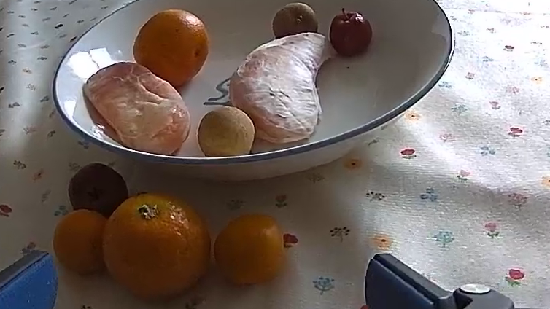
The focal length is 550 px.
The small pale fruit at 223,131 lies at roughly 9 in from the camera.
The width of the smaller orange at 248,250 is 1 in.
